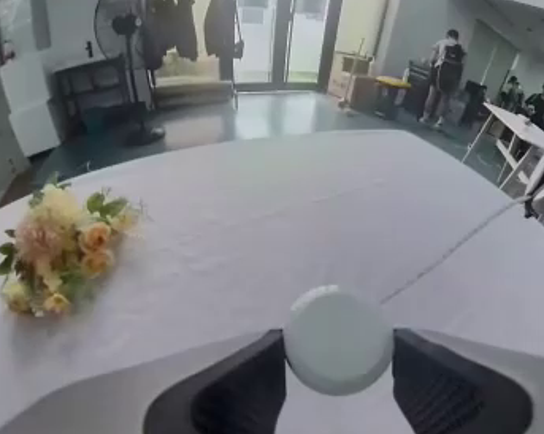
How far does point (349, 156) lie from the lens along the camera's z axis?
52.8 centimetres

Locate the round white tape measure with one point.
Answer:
(340, 338)

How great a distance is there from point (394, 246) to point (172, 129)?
106.57 inches

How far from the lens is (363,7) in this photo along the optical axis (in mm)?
2972

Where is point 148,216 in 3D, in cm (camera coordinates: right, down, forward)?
(-19.7, -0.1, 37.9)

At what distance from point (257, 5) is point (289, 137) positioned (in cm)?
344.4

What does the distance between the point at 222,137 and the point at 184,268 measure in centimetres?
226.1

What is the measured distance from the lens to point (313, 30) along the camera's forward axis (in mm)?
3124

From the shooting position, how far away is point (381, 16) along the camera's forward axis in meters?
3.119

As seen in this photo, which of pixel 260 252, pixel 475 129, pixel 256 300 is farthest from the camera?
pixel 475 129

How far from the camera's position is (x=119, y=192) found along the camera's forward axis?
0.425 m

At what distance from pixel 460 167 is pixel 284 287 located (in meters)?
0.606

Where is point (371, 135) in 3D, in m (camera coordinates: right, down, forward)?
(0.281, -0.242, 0.628)

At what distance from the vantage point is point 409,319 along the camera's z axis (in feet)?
0.785

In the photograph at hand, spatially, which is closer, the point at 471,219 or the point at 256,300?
the point at 256,300

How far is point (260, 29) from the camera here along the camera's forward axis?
116.33 inches

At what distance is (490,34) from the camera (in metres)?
3.285

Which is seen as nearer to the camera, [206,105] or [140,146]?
[140,146]
